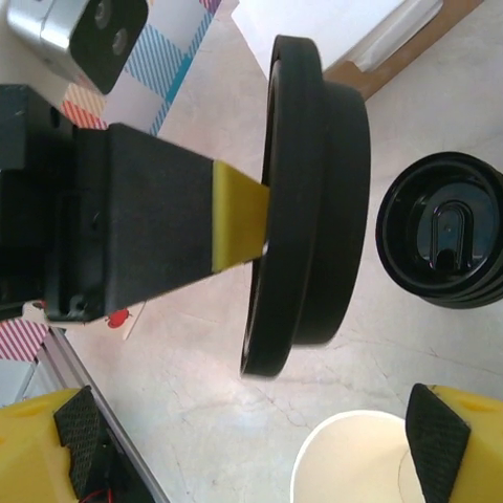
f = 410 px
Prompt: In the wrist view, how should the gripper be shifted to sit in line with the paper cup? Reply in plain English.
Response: 6.2 centimetres to the right and 14.0 centimetres down should do it.

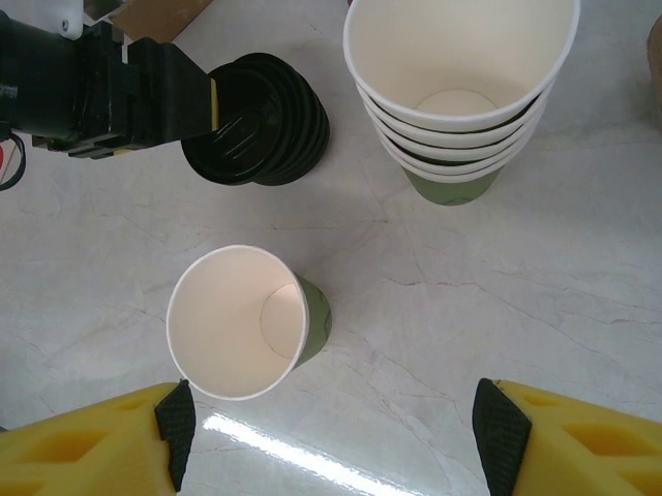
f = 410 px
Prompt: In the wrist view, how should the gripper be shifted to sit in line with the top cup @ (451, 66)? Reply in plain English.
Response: 7.1 centimetres to the right and 6.4 centimetres up should do it.

